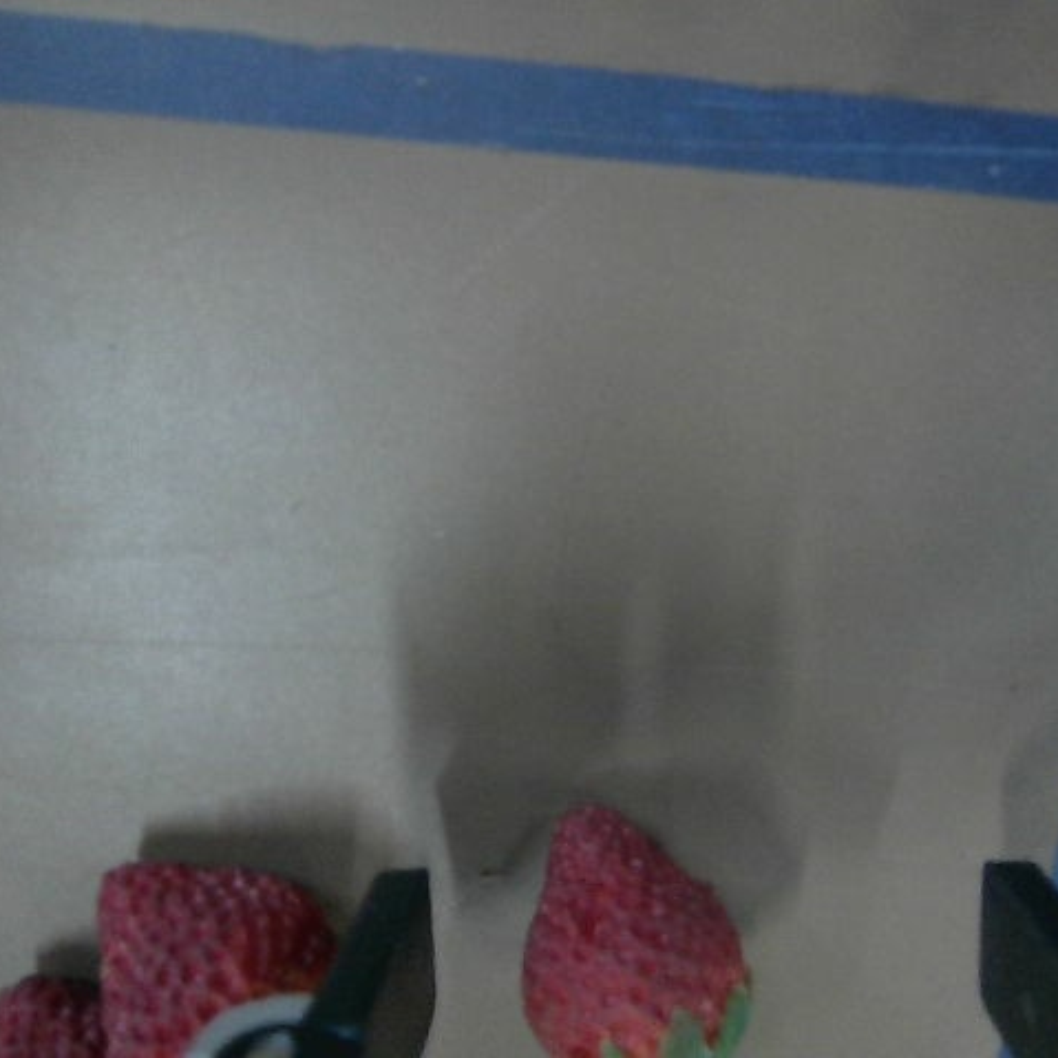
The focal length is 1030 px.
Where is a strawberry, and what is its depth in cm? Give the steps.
Position in the image: (632, 959)
Edges: (531, 930), (734, 930)
Span in pixels = 734 − 531 = 203 px
Actual span ≈ 2.8 cm
Distance = focal length × actual span / span in pixels = 1030 × 2.8 / 203 = 14.2 cm
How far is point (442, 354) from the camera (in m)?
0.131
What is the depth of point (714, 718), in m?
0.151
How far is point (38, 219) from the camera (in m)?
0.124
